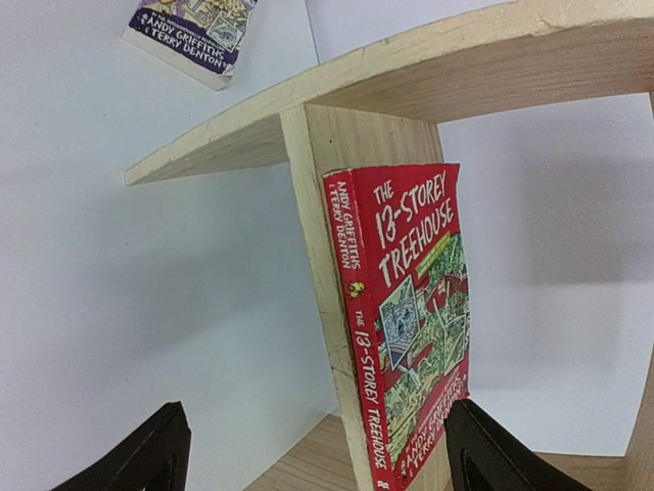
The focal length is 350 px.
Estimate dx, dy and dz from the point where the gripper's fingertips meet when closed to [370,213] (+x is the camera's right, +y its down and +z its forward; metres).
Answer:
(0.024, -0.067, 0.067)

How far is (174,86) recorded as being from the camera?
12.71 inches

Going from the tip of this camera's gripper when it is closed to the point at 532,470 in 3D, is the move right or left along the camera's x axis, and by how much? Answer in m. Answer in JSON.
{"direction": "right", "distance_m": 0.045}

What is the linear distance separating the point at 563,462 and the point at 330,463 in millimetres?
284

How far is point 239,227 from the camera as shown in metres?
0.391

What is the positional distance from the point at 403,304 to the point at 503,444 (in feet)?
0.386

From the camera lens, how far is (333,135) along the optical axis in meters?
0.168

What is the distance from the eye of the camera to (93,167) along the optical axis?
259 millimetres

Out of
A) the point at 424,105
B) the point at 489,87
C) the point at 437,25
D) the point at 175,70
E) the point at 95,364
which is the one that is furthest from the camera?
the point at 175,70

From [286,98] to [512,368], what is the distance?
53.3 centimetres

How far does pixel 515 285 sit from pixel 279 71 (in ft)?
1.501

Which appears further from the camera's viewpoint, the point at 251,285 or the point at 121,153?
the point at 251,285

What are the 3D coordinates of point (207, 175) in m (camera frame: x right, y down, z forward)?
(-0.120, -0.076, 0.358)

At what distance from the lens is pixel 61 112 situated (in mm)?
231

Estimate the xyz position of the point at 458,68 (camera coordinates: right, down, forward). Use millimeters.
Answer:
(57, -74, 126)

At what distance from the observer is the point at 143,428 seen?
75mm

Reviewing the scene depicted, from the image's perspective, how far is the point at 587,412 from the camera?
16.29 inches

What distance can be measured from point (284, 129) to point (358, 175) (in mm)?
41

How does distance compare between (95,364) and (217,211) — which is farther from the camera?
(217,211)

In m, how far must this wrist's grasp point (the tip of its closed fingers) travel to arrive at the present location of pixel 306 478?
0.362

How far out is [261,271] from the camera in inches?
16.31

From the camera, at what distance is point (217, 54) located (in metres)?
0.337

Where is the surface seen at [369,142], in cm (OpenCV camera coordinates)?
(2.9, -6.0, 19.6)

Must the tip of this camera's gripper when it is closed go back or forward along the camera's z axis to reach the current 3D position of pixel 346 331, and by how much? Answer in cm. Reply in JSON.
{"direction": "forward", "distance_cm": 7.6}

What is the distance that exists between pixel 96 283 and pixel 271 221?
0.741 ft

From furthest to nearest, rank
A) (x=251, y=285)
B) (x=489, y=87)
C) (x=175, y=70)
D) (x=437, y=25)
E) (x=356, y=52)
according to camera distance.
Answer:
(x=251, y=285)
(x=175, y=70)
(x=489, y=87)
(x=356, y=52)
(x=437, y=25)

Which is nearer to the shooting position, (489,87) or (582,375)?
(489,87)
